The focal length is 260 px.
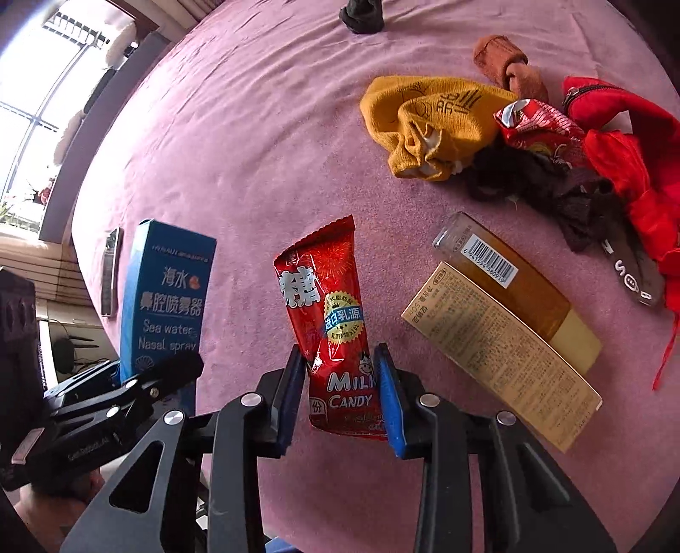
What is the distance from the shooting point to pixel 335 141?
0.194 m

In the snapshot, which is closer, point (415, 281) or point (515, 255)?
point (515, 255)

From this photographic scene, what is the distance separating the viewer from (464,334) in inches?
4.40

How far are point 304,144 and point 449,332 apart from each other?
0.191 m

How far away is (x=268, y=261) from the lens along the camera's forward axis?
200 mm

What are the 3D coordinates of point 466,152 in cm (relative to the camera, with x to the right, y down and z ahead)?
(7.2, -7.5, 12.0)

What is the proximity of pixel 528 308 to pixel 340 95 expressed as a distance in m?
0.234

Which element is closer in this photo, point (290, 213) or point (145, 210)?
point (290, 213)

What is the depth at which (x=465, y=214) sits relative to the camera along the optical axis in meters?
0.126

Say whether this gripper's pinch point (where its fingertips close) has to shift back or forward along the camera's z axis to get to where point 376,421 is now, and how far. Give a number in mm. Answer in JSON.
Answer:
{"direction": "back", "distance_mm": 27}

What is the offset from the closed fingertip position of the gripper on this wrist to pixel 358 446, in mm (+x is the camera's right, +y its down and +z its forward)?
(13, 72, 22)

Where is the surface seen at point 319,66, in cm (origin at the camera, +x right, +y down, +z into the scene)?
(-2.2, -25.6, 22.4)

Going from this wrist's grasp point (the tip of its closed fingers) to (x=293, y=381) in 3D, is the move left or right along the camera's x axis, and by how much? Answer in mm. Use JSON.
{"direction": "left", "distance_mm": 18}

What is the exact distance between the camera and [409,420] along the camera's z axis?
0.235 ft

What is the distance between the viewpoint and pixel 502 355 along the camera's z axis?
0.102 metres

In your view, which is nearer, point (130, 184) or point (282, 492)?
point (282, 492)

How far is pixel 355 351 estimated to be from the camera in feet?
0.348

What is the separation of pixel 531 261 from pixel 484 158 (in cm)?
7.0

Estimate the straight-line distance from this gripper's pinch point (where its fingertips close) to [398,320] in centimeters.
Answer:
4.8

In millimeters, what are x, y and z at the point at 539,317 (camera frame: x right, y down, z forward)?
(103, 17, 104)

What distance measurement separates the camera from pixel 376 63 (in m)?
0.196

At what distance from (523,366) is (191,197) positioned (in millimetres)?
334

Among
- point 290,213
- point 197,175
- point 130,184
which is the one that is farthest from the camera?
point 130,184

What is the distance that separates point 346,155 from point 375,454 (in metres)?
0.219

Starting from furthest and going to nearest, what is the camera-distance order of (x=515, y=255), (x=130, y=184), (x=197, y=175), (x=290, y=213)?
1. (x=130, y=184)
2. (x=197, y=175)
3. (x=290, y=213)
4. (x=515, y=255)

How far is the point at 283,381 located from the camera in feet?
0.296

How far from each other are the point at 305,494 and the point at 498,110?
1.017 ft
